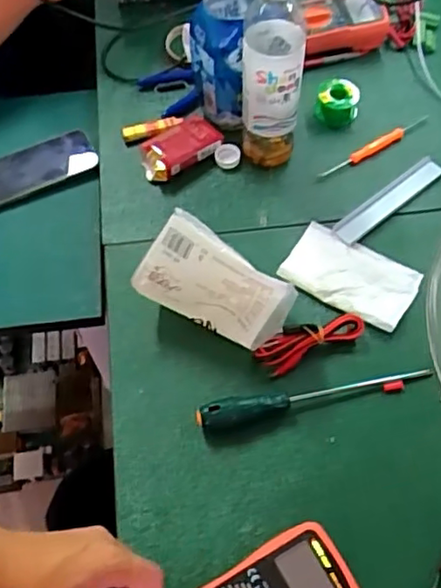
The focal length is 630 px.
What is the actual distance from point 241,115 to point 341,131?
0.13 metres

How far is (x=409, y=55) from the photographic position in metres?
0.86

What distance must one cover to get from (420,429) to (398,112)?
0.42m

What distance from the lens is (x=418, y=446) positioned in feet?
1.91

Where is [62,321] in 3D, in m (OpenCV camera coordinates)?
(-0.170, 0.030, 0.689)

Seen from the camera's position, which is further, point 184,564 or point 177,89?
point 177,89

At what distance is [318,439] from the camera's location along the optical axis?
23.44 inches

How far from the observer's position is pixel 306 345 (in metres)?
0.63

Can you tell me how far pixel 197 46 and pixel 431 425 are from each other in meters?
0.48

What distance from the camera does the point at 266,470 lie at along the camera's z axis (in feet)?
1.91

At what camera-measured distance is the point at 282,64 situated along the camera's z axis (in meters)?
0.63

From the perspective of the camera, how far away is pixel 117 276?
0.69 metres

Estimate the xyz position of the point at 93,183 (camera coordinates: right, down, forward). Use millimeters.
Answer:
(-151, -132, 770)

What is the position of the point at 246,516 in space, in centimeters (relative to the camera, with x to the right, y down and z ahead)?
(2.3, 20.0, 56.1)

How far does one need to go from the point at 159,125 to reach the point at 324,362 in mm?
365

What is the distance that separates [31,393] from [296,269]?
29.38 inches

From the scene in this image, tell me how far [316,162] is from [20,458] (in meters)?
0.77

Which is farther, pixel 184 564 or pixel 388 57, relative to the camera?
pixel 388 57

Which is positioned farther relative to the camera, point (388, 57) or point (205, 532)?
point (388, 57)

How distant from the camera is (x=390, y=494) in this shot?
564 millimetres

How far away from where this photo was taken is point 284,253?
2.280 feet

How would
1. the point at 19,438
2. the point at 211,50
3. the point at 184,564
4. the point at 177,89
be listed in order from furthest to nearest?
the point at 19,438 > the point at 177,89 > the point at 211,50 > the point at 184,564

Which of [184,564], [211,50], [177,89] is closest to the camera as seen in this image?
[184,564]
